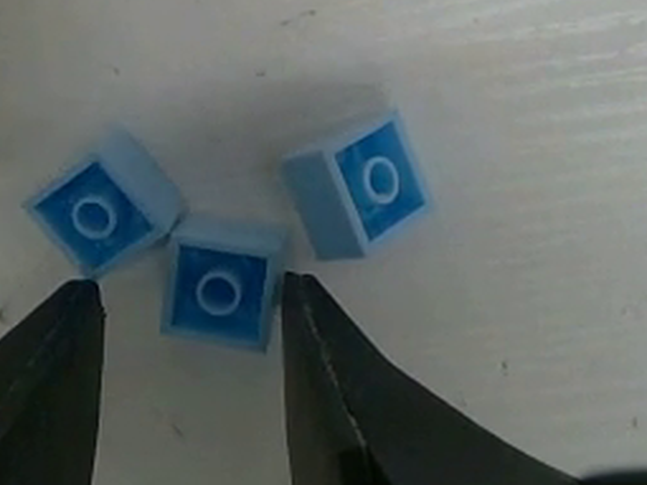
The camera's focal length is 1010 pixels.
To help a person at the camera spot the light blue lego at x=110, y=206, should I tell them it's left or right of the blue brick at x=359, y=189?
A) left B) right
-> A
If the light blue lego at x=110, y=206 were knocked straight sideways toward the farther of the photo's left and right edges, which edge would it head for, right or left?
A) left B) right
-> B
